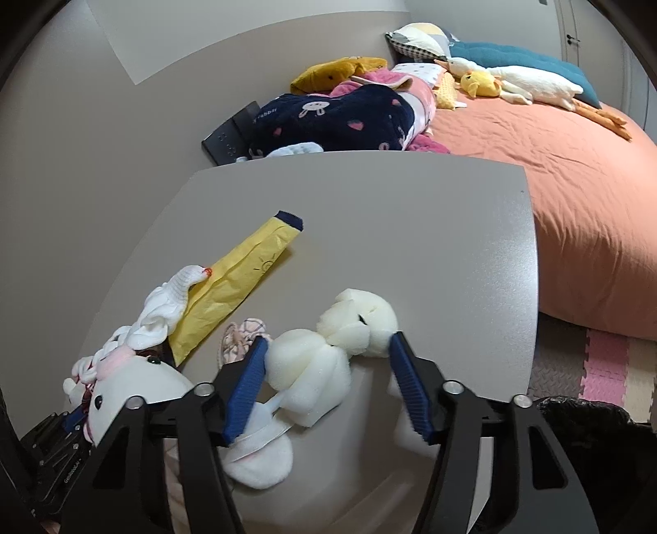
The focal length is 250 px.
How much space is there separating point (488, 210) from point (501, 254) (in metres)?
0.040

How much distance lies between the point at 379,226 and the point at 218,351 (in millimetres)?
148

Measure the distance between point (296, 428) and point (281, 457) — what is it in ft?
0.070

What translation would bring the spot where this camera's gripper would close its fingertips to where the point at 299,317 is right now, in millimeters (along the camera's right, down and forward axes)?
(-20, -10, 31)

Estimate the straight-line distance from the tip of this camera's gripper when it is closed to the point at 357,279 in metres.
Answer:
0.050

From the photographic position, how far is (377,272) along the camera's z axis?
0.522 feet

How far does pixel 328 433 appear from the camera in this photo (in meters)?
0.114

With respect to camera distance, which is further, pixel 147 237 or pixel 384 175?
pixel 147 237

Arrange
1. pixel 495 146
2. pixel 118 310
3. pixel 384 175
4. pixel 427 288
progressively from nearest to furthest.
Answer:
pixel 427 288
pixel 384 175
pixel 118 310
pixel 495 146

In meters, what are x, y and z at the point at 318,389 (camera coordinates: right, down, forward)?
(-0.005, 0.049, 0.101)

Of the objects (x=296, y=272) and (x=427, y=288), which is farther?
(x=296, y=272)

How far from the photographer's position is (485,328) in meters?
0.117

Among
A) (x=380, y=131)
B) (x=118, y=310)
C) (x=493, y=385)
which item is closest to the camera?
(x=493, y=385)

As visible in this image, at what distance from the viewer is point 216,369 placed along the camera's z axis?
15.7 centimetres

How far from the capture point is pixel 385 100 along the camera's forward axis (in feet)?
1.094

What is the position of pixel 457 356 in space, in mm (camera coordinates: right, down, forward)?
(67, 42, 115)

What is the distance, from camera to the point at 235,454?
0.283 feet

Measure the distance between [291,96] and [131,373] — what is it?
1.724 feet

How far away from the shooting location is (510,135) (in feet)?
1.957

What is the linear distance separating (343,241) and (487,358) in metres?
0.124

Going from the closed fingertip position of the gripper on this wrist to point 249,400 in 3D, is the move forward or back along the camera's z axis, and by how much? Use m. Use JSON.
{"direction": "back", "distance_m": 0.047}

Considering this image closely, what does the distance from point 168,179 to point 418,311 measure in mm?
446

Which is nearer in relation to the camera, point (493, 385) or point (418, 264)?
point (493, 385)

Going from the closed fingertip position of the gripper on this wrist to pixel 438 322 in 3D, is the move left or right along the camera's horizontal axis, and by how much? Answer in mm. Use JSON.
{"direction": "right", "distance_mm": 59}

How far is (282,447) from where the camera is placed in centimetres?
10.6

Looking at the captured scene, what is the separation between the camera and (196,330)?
0.167 m

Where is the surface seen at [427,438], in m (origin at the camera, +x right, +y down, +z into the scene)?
(0.029, 0.049, 0.060)
